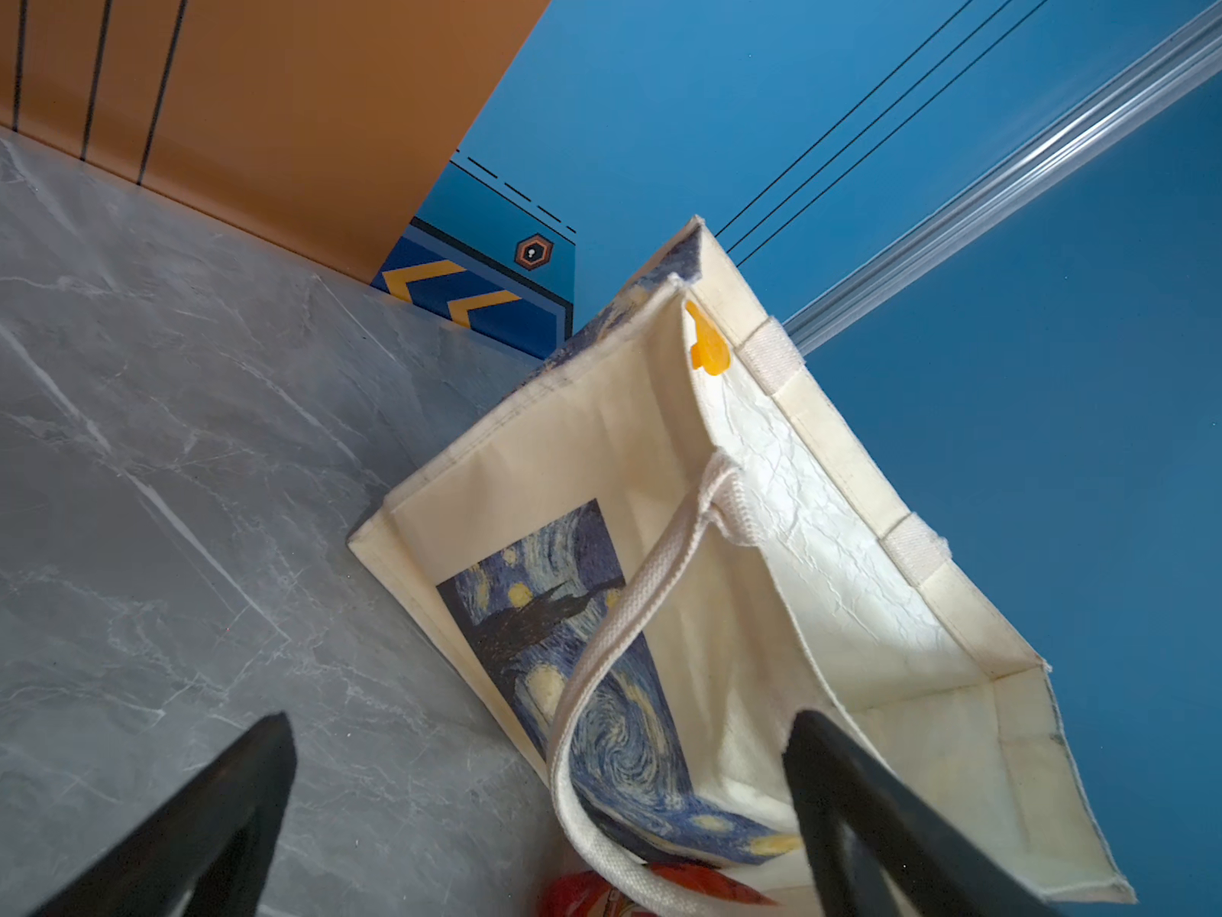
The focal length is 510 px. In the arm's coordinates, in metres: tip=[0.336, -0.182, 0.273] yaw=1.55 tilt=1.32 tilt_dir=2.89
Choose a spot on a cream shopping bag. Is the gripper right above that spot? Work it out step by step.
Cream shopping bag: pixel (686, 533)
Spot straight below the gripper: (168, 880)
Gap right in the picture ≈ 0.075 m
Gap up in the picture ≈ 0.082 m
Picture right, in the arm's axes = (cos(yaw), sin(yaw)) = (cos(1.55), sin(1.55)) = (0.021, 1.000)
Picture up, in the arm's axes = (-sin(yaw), cos(yaw)) = (-1.000, 0.021)
Move = gap right · picture right + gap up · picture up = 0.075 · (0.021, 1.000) + 0.082 · (-1.000, 0.021) = (-0.080, 0.077) m
New position = tip + move = (0.336, -0.182) + (-0.080, 0.077) = (0.256, -0.105) m
Length of the move = √((-0.080)² + 0.077²) = 0.111 m
Lined up (within 0.02 m)? 0.111 ≥ 0.02, so no
